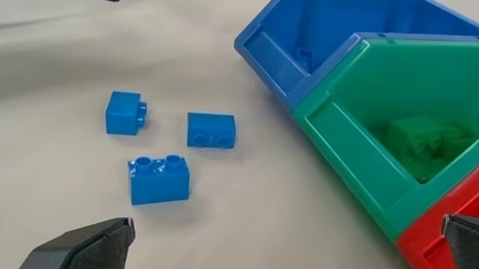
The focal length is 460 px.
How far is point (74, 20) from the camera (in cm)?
43.6
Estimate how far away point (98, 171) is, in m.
0.261
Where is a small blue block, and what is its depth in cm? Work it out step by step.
Pixel: (210, 129)
Opposite edges: (187, 129), (235, 131)
Apparent span = sqrt((235 - 187)^2 + (131 - 129)^2) = 48 px
Actual span: about 3.1 cm
Depth = focal length * actual span / apparent span = 460 * 3.1 / 48 = 29.7 cm
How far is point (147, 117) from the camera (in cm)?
31.6
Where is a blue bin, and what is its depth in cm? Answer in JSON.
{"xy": [302, 36], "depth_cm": 38.4}
